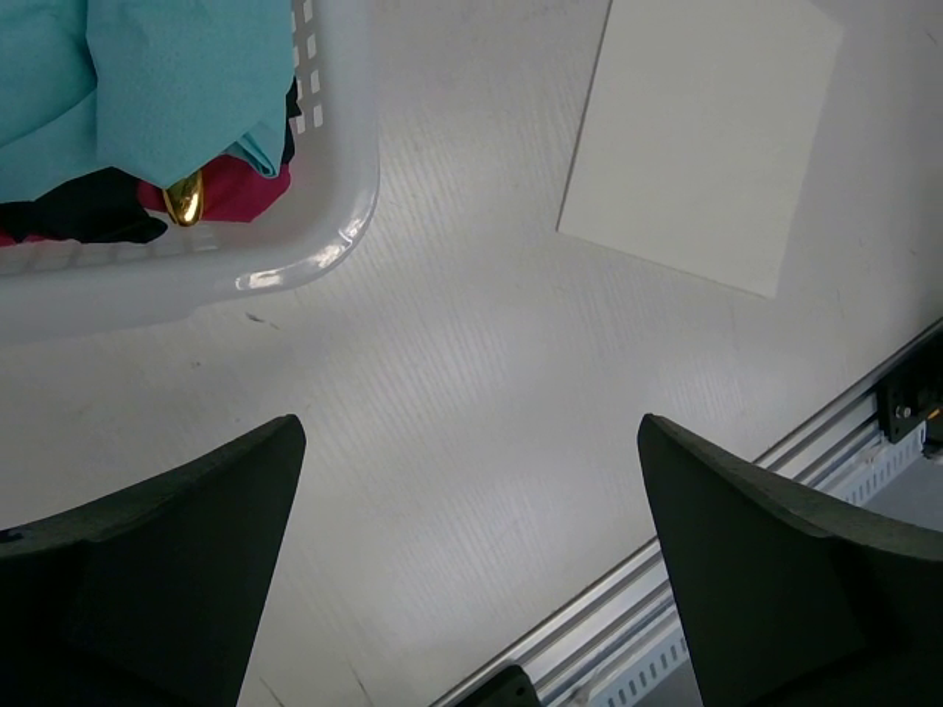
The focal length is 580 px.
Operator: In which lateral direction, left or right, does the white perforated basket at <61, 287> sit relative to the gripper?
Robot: left
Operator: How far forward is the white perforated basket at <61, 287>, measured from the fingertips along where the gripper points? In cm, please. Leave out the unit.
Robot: 3.0
